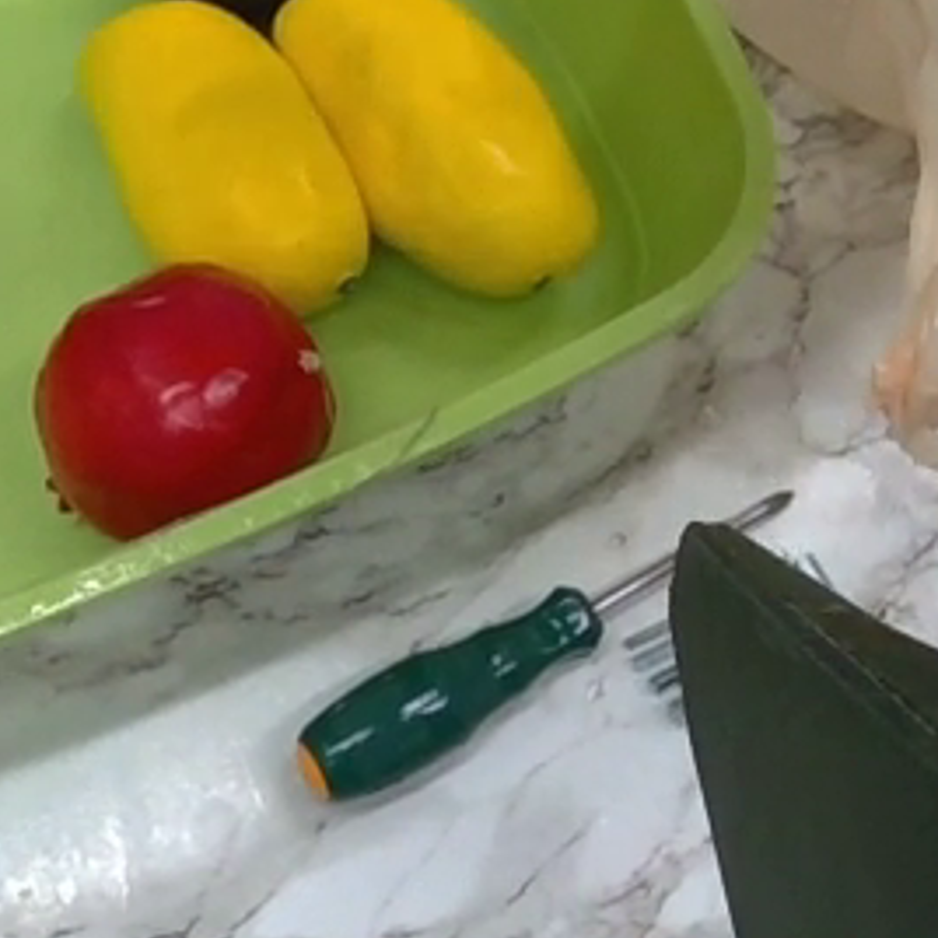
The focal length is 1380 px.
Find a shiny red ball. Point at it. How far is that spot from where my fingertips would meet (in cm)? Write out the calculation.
Where the fingertips would meet: pixel (304, 557), depth: about 14.9 cm
Shiny red ball: pixel (183, 393), depth: about 32.8 cm
Ahead = object depth - fingertip depth = 32.8 - 14.9 = 17.9 cm
Right of the fingertips: about -3.6 cm
Down from the fingertips: about -1.6 cm
Straight-line distance = sqrt(ahead^2 + right^2 + down^2) = sqrt(17.9^2 + (-3.6)^2 + (-1.6)^2) = 18.3 cm
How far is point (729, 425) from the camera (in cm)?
40.9
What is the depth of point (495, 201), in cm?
37.4
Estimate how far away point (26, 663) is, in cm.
37.3
